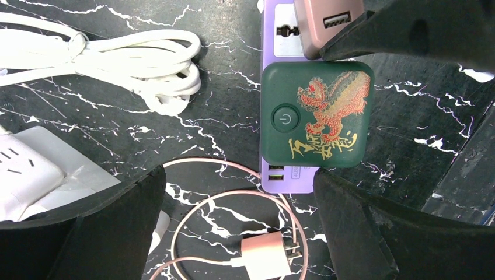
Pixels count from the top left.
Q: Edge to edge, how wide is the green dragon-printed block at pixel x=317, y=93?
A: It's about 55 millimeters across.
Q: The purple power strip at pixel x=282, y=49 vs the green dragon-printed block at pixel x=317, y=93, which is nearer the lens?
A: The green dragon-printed block, by the look of it.
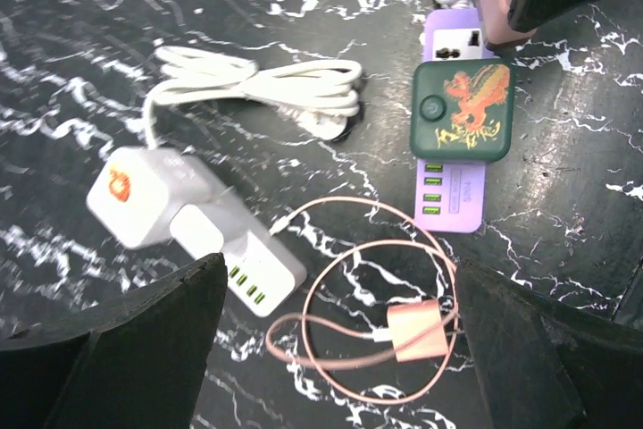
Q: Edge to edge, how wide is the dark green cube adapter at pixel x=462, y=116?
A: It's about 55 millimeters across.
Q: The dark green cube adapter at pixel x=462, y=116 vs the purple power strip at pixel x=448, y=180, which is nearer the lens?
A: The dark green cube adapter, by the look of it.
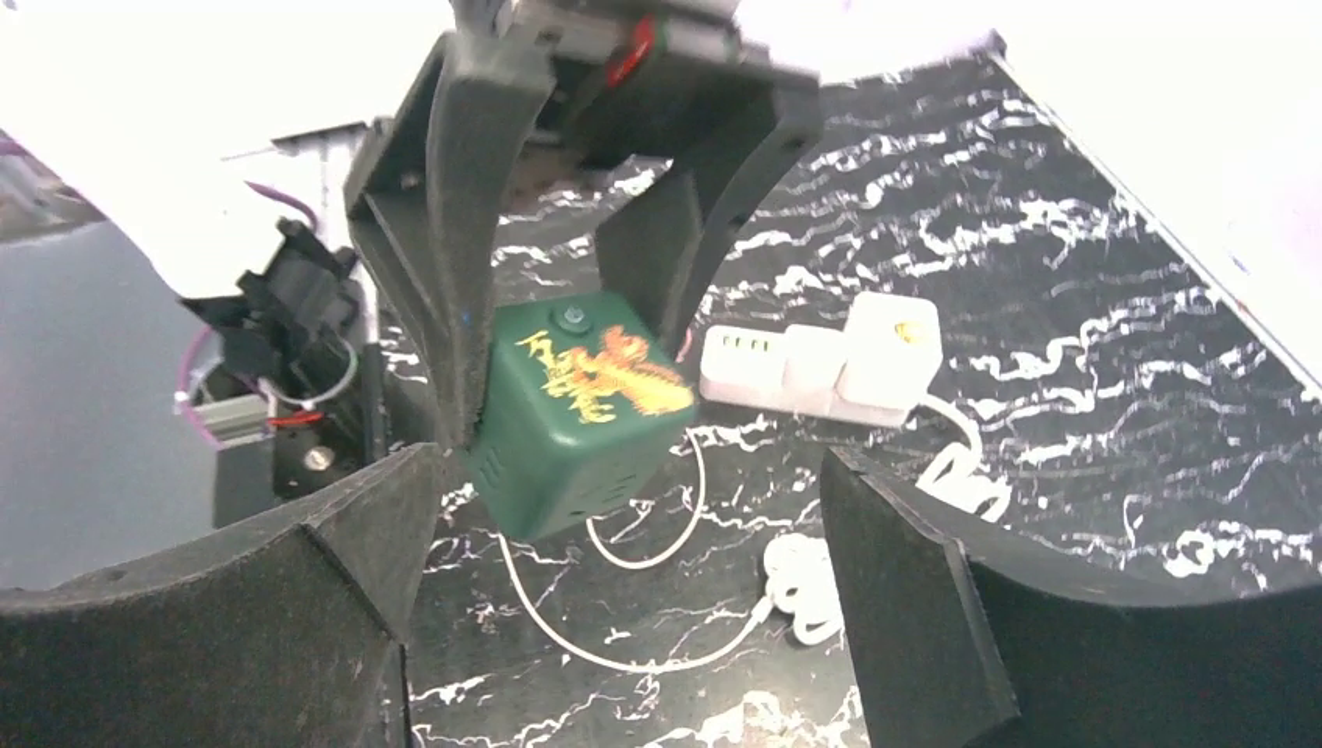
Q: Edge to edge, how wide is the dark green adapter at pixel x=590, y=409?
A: It's about 67 millimeters across.
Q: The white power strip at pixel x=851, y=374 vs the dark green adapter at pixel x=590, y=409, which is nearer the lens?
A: The dark green adapter, by the look of it.
